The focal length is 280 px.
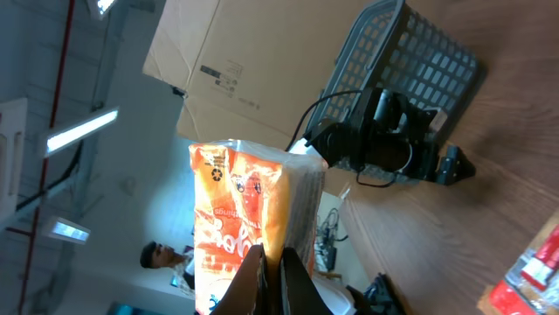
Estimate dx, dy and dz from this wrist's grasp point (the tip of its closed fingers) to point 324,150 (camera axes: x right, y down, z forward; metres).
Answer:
(0.075, -0.045, 0.356)

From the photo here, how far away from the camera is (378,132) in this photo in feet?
1.540

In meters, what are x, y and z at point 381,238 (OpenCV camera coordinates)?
(0.287, 0.226, 0.779)

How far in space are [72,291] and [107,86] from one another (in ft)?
10.665

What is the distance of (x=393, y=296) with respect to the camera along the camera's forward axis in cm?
64.9

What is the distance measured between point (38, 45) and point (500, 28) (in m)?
4.040

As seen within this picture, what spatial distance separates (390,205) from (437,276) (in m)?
0.251

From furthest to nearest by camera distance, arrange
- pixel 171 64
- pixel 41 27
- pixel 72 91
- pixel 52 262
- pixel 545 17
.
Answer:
pixel 52 262
pixel 72 91
pixel 41 27
pixel 171 64
pixel 545 17

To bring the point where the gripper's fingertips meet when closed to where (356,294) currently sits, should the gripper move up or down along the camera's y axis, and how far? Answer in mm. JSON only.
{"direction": "down", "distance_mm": 241}

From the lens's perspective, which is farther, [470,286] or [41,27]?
[41,27]

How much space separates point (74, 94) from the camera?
11.310ft

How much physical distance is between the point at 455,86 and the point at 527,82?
0.121 meters

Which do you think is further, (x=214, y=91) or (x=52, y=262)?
(x=52, y=262)

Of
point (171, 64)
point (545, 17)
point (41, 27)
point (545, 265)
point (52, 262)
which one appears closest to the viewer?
point (545, 265)

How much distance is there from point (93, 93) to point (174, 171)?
137.5cm

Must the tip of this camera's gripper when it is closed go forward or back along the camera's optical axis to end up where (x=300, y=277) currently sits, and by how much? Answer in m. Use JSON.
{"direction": "back", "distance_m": 0.025}

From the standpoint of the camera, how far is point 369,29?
2.588ft

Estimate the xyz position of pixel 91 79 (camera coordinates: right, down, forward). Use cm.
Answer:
(-224.7, -93.1, 339.5)

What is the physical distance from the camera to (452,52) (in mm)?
605

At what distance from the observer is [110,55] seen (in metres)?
3.383

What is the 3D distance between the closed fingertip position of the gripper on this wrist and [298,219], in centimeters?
1.6

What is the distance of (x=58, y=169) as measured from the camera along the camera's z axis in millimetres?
3596

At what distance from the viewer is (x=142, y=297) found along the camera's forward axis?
445.7cm

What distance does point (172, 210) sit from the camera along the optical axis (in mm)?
4069

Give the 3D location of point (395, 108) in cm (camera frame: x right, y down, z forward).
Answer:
(18.8, -7.7, 45.0)

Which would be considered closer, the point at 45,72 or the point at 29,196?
the point at 45,72

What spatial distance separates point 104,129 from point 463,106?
13.229 feet
